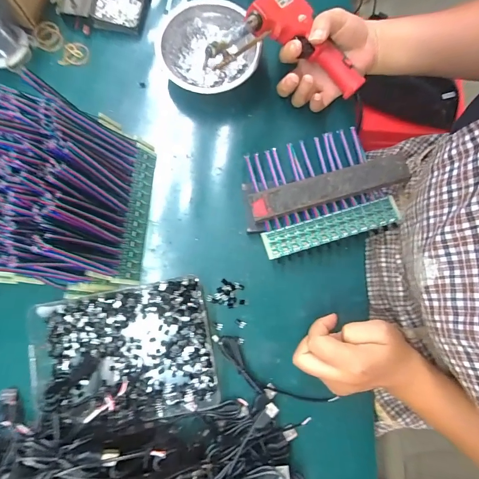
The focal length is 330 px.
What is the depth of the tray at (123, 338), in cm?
35.8
